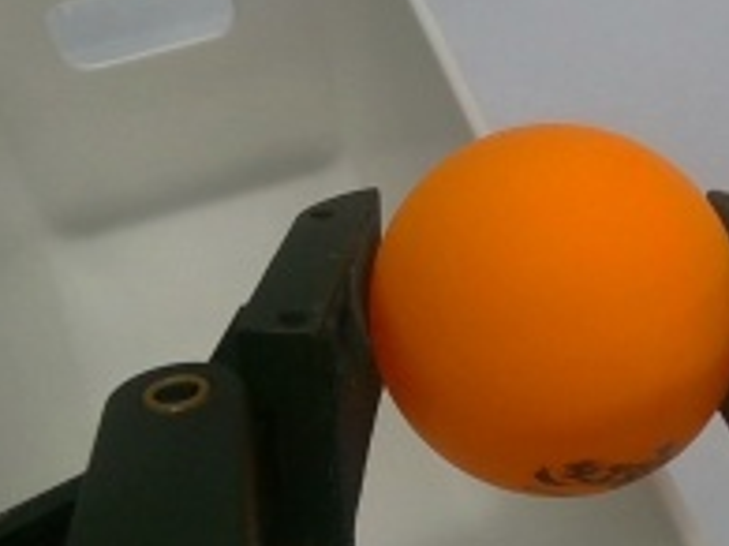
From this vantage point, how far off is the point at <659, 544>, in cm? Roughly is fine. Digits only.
13
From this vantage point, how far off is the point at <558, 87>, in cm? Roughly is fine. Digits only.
27
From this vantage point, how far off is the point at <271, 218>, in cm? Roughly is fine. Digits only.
24
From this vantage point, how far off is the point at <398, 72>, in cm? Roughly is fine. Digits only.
18
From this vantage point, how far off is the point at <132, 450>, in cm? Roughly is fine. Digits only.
6
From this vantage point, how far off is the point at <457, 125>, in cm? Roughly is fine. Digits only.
15
